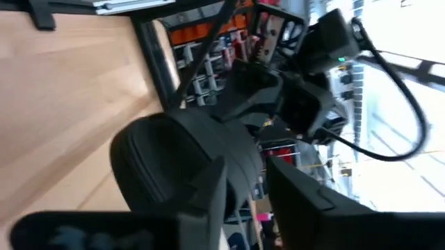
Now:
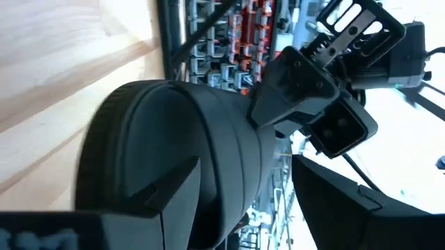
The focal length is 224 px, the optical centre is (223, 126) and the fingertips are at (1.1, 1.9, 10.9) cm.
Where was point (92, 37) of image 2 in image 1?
[97, 108]
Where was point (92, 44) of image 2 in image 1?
[98, 113]
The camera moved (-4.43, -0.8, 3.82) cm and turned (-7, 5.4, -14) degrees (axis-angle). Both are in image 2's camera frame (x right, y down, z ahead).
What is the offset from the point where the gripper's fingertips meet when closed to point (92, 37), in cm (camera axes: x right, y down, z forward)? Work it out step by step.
In image 1: (97, 108)
Lens distortion: small
Corrected for the turn = (97, 108) rotated by (7, -5.4, 14) degrees = (76, 43)
Parallax in x = 76 - 92 = -16 px
Pixels from centre = 76 - 223 = -147 px
Depth = (focal length · move right - pixels from centre · move ahead) / parallax = (224 · (-4.43) - (-147) · 3.82) / (-16) = (-992.32 - (-561.54)) / (-16) = -430.78 / (-16) = 26.9 cm
Right of the camera ≈ -16.0 cm
Down from the camera ≈ -10.8 cm
From the fingertips = (right, down, depth) - fingertips = (-16.0, -10.8, 26.9) - (1.1, 1.9, 10.9) = (-17.1, -12.7, 16.0) cm
Would the fingertips close on that exact spot? no
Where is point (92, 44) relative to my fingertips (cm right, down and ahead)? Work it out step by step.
In image 1: (98, 113)
Lens distortion: small
Corrected for the turn = (98, 113) rotated by (7, -5.4, 14) degrees = (76, 48)
Parallax in x = 76 - 92 = -16 px
Pixels from centre = 76 - 223 = -147 px
Depth = (focal length · move right - pixels from centre · move ahead) / parallax = (224 · (-4.43) - (-147) · 3.82) / (-16) = (-992.32 - (-561.54)) / (-16) = -430.78 / (-16) = 26.9 cm
Right of the camera ≈ -16.0 cm
Down from the camera ≈ -9.9 cm
From the fingertips = (right, down, depth) - fingertips = (-16.0, -9.9, 26.9) - (1.1, 1.9, 10.9) = (-17.1, -11.8, 16.0) cm
Would the fingertips close on that exact spot? no
